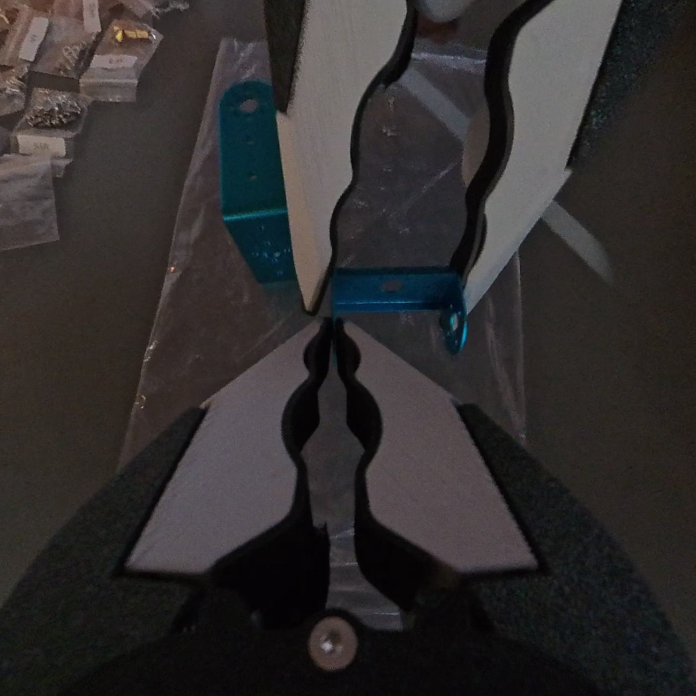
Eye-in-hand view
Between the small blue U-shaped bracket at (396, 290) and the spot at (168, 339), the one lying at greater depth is the spot at (168, 339).
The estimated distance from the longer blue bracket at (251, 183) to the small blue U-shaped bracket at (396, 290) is 70 mm.
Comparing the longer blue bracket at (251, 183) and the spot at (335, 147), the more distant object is the longer blue bracket at (251, 183).
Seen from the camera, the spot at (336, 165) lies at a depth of 126 mm.
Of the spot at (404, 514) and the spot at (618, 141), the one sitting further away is the spot at (618, 141).
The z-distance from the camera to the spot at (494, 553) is 65 mm.
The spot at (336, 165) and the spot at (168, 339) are 127 mm apart.
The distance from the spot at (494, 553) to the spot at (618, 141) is 246 mm.
